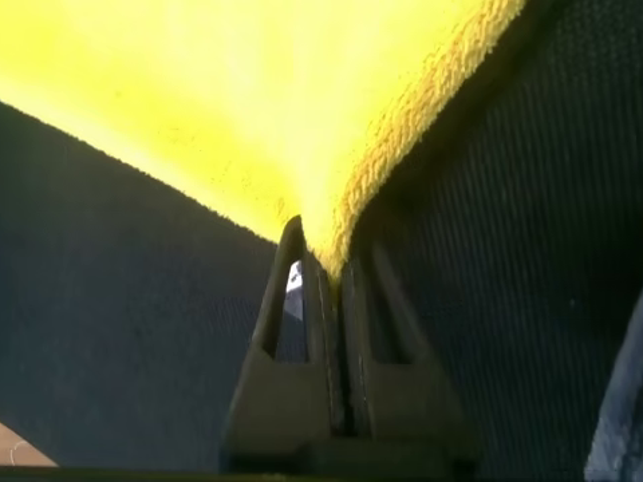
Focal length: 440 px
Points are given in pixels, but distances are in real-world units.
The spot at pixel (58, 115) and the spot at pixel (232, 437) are fifteen centimetres apart.
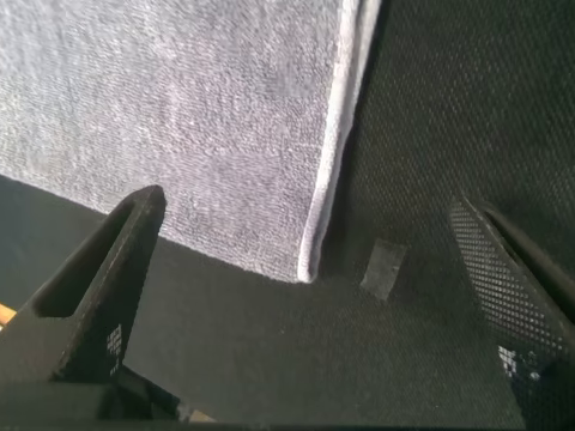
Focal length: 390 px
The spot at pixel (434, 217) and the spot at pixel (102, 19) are seventeen centimetres apart.
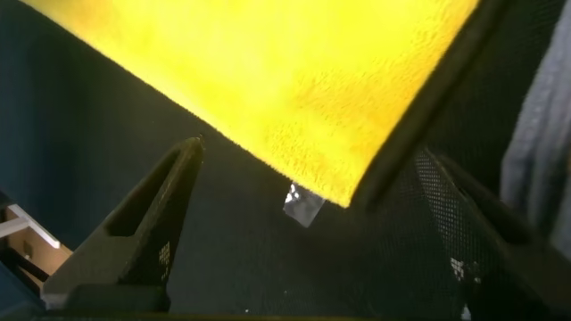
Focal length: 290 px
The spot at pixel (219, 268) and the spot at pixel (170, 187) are twelve centimetres apart.
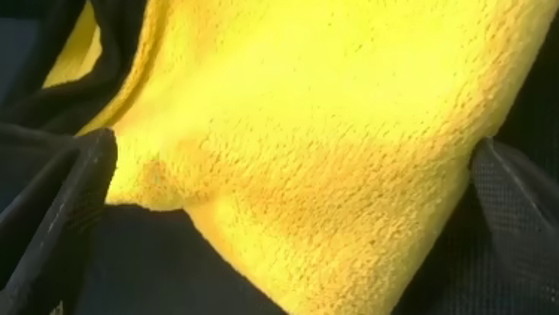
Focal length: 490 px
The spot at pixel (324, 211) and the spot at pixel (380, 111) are three centimetres apart.
